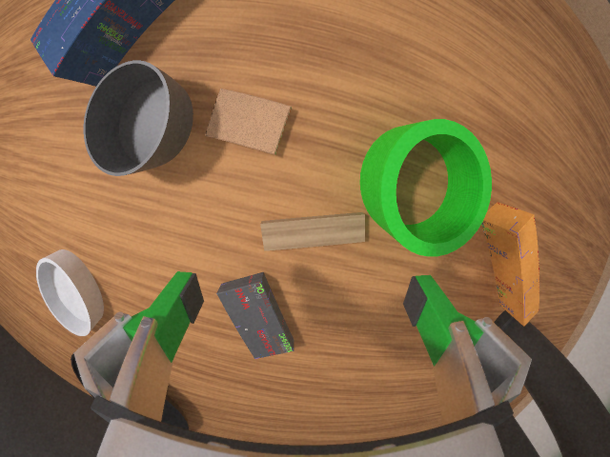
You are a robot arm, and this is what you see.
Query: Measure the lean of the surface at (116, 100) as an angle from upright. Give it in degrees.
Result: 4 deg
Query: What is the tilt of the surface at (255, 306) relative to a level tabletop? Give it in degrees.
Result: 0 deg
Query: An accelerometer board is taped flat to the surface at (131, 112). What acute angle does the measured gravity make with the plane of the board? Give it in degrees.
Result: 90 deg
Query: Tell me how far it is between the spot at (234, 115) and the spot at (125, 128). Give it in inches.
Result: 4 inches
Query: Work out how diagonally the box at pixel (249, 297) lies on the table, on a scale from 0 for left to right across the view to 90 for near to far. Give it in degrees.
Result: 73 deg
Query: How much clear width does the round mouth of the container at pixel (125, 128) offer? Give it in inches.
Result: 3 inches
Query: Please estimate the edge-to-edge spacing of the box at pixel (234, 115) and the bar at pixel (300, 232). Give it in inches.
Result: 2 inches
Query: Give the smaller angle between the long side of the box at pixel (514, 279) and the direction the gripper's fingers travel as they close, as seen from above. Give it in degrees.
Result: 54 deg
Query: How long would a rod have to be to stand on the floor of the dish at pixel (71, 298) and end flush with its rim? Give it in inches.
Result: 1 inch
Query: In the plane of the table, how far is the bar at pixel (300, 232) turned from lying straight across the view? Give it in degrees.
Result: 4 deg
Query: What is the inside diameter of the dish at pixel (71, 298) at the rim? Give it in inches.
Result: 4 inches
